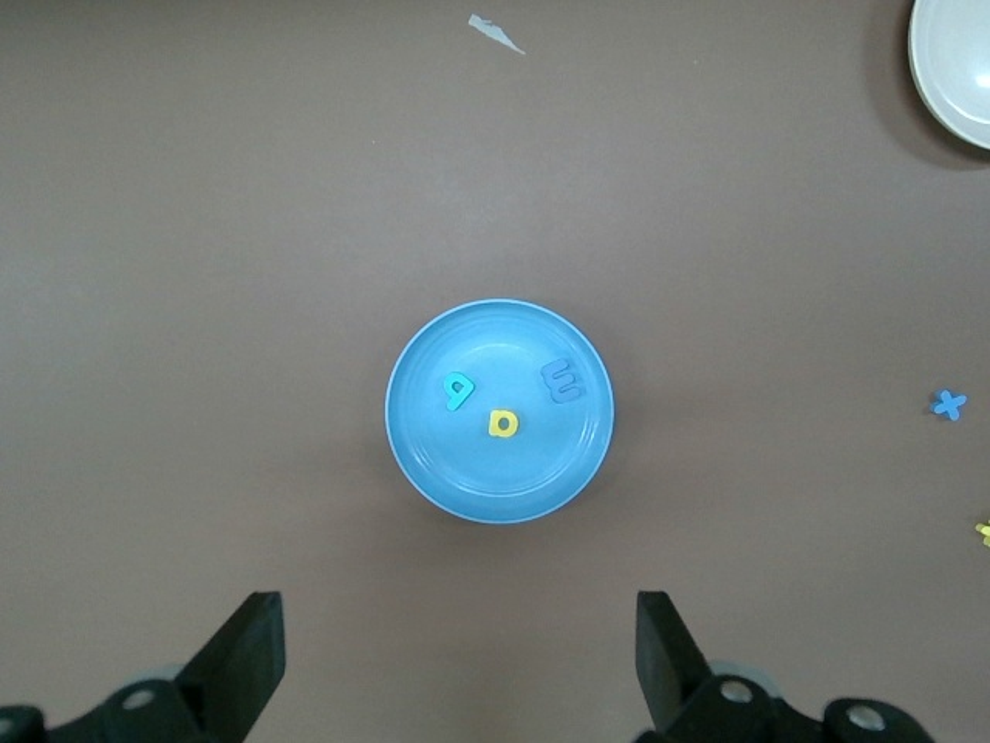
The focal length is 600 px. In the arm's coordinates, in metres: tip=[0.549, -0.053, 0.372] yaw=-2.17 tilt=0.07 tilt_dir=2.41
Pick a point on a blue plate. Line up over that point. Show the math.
Blue plate: at (500, 406)
Where the gripper would land: (492, 382)
Error right in the image ≈ 0.007 m
Error up in the image ≈ -0.021 m
Image right, in the arm's axes = (cos(yaw), sin(yaw)) = (cos(-2.17), sin(-2.17)) = (-0.564, -0.826)
Image up, in the arm's axes = (-sin(yaw), cos(yaw)) = (0.826, -0.564)
Move = error right * image right + error up * image up = 0.007 * (-0.564, -0.826) + (-0.021) * (0.826, -0.564) = (-0.021, 0.006) m
New position = tip + move = (0.549, -0.053) + (-0.021, 0.006) = (0.528, -0.047) m
Distance to move = sqrt((-0.021)^2 + 0.006^2) = 0.022 m
Lined up to begin with (within 0.02 m)? 0.022 >= 0.02, so no
